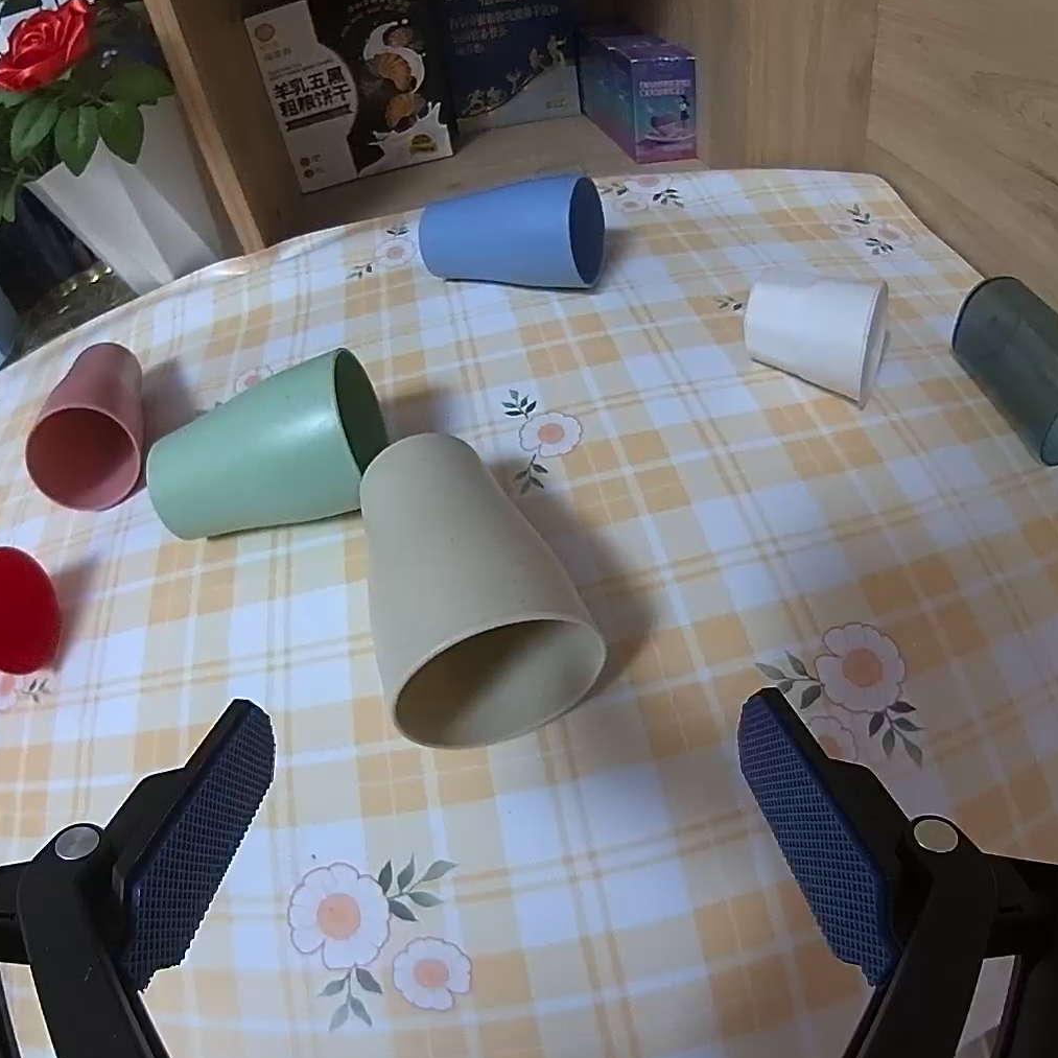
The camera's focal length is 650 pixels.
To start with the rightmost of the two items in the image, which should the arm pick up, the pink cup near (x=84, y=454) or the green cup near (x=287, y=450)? the green cup
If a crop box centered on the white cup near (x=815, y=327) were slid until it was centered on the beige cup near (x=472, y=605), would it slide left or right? left
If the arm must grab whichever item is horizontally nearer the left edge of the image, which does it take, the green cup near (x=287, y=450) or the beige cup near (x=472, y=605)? the green cup
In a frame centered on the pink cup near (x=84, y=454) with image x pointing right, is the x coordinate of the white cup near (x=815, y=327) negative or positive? positive
